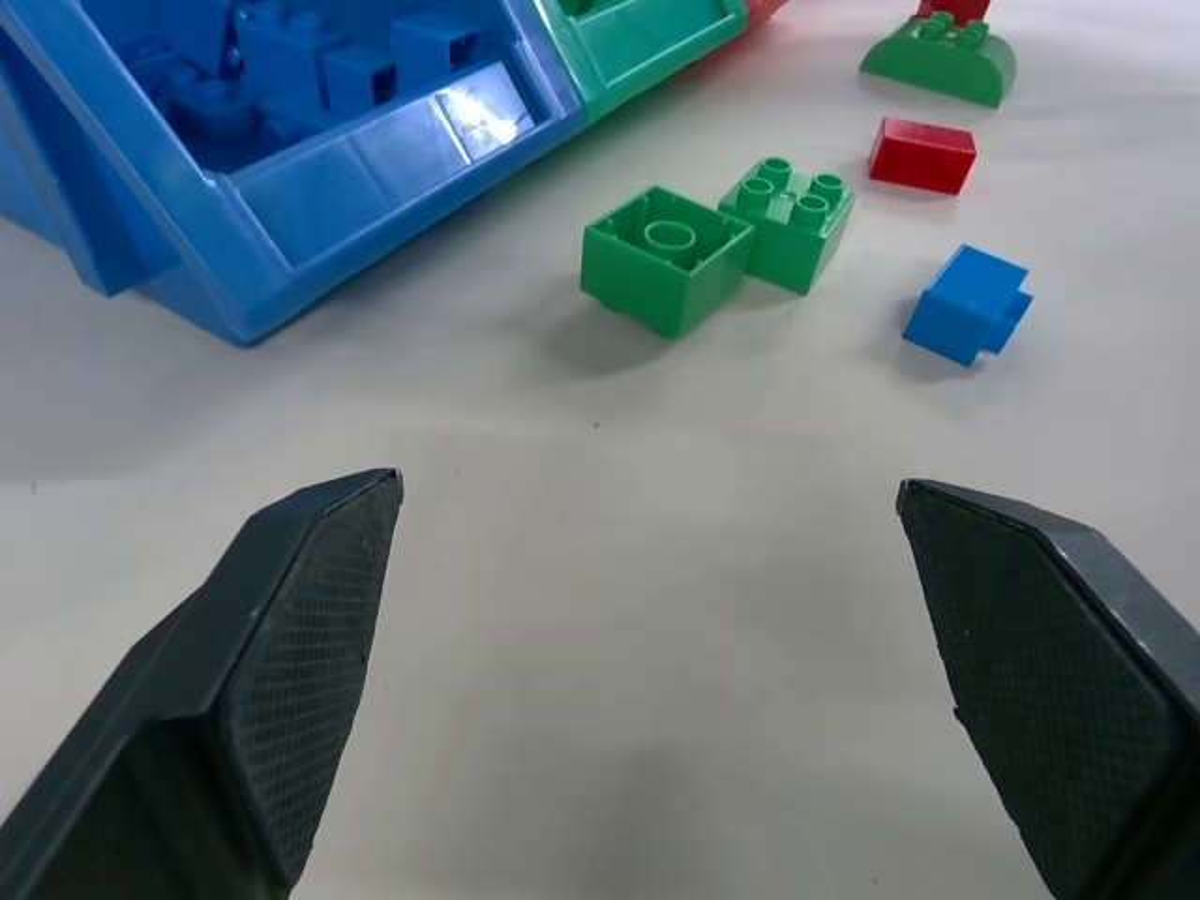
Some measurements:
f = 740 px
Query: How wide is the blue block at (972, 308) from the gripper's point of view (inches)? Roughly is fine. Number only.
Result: 1
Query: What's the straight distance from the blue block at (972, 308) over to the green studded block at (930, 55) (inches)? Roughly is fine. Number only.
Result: 8
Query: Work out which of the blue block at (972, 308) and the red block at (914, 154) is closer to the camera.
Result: blue block
